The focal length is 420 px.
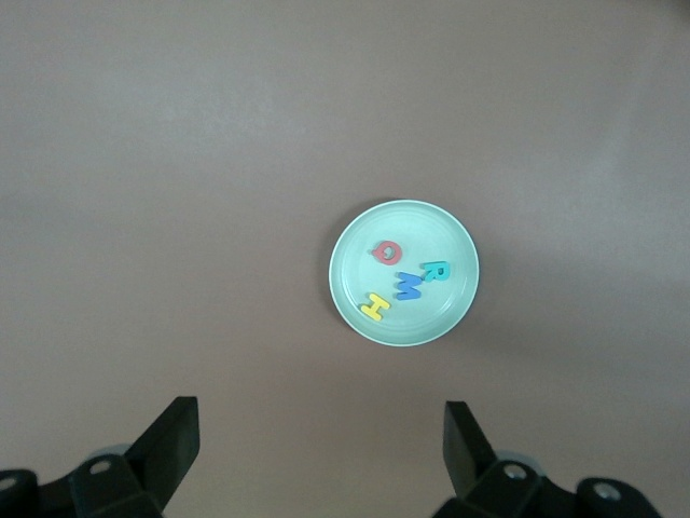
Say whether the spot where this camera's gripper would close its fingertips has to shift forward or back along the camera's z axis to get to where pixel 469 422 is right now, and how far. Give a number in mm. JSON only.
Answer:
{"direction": "back", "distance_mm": 33}

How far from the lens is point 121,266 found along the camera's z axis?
574mm

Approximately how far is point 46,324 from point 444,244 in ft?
1.871

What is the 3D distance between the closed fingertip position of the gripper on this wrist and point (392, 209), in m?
0.418

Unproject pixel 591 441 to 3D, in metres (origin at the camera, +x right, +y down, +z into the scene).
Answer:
(0.376, 0.276, 0.642)

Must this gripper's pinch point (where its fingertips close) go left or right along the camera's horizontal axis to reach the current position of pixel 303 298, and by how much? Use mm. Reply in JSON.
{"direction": "left", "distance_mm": 53}

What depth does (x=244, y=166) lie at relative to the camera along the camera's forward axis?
55.1 cm

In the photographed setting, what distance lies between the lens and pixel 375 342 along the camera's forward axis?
603 mm

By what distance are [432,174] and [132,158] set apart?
398 millimetres

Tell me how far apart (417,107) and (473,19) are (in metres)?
0.126

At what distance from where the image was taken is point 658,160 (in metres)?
0.560

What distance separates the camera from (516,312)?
1.962ft

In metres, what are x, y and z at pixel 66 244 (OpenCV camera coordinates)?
(-0.386, -0.026, 0.566)

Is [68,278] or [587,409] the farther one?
[587,409]

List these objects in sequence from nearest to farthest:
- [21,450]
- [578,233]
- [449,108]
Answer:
[449,108]
[578,233]
[21,450]

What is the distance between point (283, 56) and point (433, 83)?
19.6cm

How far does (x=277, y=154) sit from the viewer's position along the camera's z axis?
54.9 cm

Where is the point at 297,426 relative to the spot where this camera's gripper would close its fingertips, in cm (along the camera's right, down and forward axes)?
(-6.7, 18.3, 46.2)

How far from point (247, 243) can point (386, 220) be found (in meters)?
0.192

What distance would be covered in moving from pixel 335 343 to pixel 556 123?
42.3 centimetres

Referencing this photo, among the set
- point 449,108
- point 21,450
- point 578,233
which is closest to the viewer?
point 449,108

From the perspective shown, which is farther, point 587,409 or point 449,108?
point 587,409

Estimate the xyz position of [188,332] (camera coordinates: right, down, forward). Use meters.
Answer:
(-0.229, 0.099, 0.595)

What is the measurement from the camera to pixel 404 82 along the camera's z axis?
53.5 cm

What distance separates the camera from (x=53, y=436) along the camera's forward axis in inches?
24.47

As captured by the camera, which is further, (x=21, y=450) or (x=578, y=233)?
(x=21, y=450)

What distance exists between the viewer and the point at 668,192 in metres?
0.569
